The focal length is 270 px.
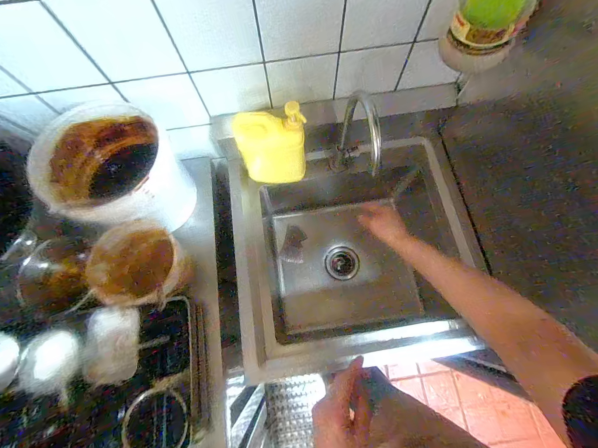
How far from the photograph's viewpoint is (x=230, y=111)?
25.57 inches

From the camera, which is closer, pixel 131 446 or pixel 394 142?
pixel 131 446

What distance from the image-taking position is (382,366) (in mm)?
1297

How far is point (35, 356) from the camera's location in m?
0.545

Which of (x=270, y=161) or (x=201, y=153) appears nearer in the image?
(x=270, y=161)

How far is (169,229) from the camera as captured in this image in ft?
2.171

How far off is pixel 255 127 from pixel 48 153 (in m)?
0.418

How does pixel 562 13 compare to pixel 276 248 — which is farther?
pixel 276 248

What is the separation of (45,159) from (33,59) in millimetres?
183

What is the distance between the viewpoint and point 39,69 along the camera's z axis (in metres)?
0.519

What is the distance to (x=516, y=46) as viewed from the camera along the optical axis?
525 mm

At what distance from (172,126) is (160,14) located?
0.245m

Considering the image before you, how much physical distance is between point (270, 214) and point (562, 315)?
74.3cm

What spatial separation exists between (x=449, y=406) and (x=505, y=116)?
1289mm

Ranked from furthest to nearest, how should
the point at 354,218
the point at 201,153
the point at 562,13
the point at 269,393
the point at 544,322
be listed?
1. the point at 269,393
2. the point at 354,218
3. the point at 201,153
4. the point at 544,322
5. the point at 562,13

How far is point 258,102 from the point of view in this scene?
636 mm

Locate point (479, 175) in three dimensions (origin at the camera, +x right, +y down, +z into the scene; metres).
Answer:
(0.454, -0.121, 0.676)

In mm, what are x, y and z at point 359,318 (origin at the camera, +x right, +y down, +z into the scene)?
(198, 312, 885)

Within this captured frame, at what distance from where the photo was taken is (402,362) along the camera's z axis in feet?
4.319

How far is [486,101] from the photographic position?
61.6 cm

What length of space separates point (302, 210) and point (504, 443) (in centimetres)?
135.3

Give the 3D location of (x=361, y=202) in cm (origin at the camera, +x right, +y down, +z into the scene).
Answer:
(20.3, -6.8, 86.9)

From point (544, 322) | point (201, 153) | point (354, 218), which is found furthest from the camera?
point (354, 218)
